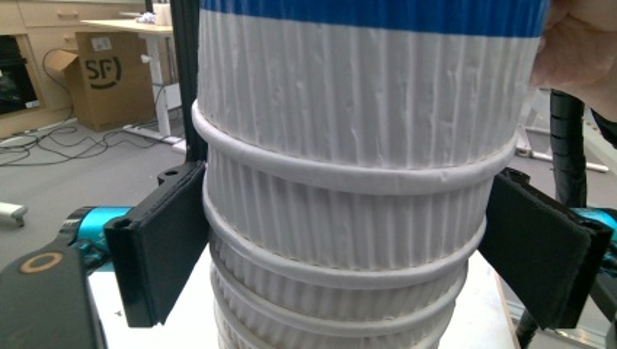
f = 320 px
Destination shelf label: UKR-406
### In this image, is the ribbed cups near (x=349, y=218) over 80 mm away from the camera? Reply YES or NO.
NO

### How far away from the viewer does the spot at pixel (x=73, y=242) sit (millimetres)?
75 mm

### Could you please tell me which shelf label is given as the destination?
The destination shelf label is UKR-406.

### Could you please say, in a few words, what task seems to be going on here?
Gripping a stack of cups

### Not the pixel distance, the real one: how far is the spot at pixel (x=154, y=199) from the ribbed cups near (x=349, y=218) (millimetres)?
45 mm

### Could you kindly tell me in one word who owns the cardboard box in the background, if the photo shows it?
Unknown

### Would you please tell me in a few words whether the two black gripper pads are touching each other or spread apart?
Spread apart

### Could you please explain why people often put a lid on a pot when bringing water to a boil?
A lid keeps heat and steam in, so the water boils sooner.

